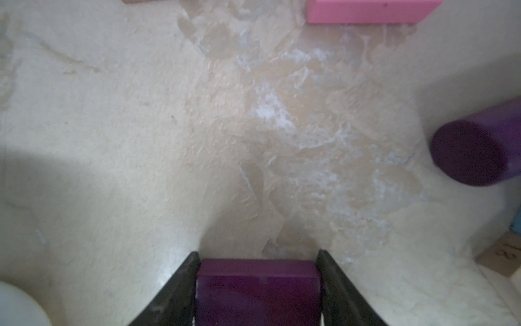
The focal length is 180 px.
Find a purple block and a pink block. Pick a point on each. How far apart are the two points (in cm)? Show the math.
Purple block: pixel (247, 292), depth ≈ 8.3 cm
Pink block: pixel (326, 11), depth ≈ 9.1 cm
Difference across the image ≈ 13.1 cm
Depth difference = 9.1 - 8.3 = 0.8 cm
Total distance = √(difference across the image² + depth difference²) = √(13.1² + 0.8²) = 13.1 cm
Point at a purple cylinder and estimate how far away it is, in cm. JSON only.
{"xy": [471, 146], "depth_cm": 8.0}
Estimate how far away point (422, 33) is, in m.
0.10
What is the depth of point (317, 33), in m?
0.10
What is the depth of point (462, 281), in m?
0.10
